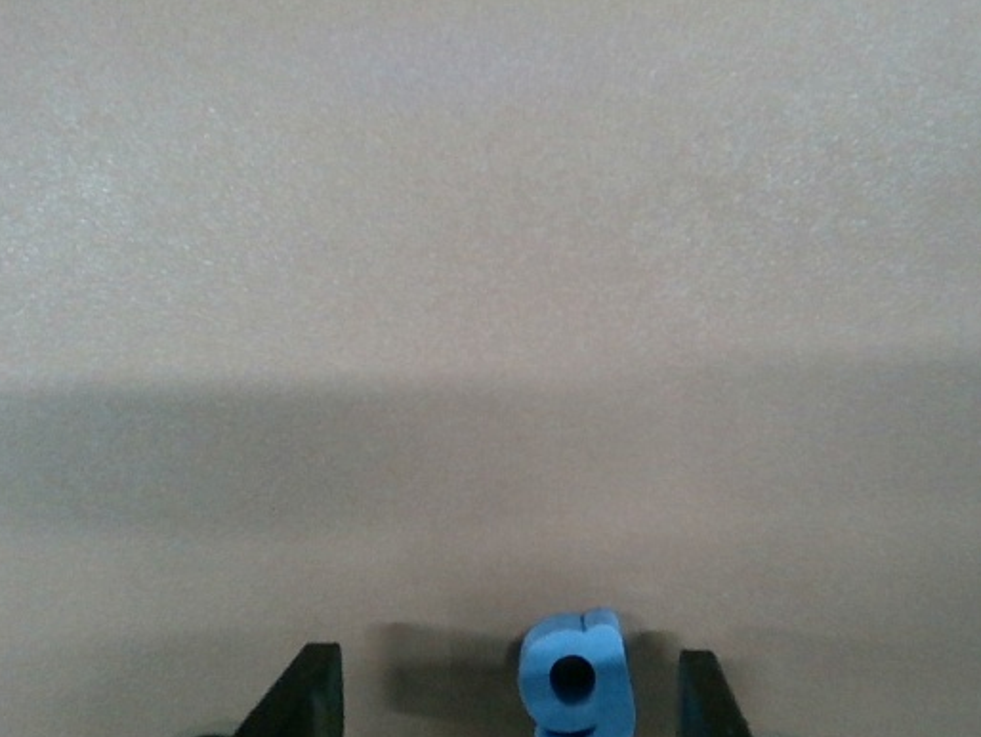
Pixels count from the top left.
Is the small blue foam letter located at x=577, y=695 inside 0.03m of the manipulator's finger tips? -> yes
